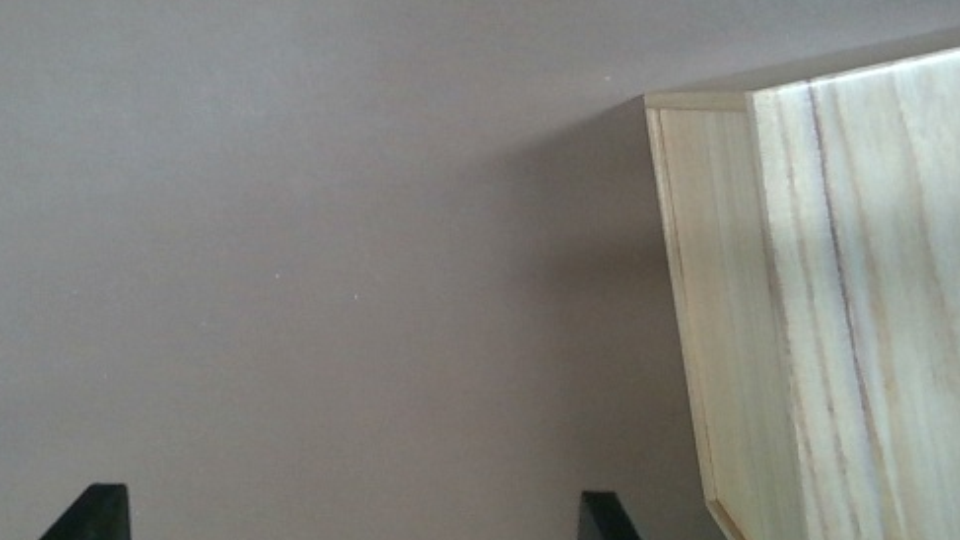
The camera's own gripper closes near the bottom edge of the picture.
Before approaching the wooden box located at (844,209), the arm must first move 9.0 in to the right and 2.4 in up.
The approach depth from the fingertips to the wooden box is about 8.6 in.
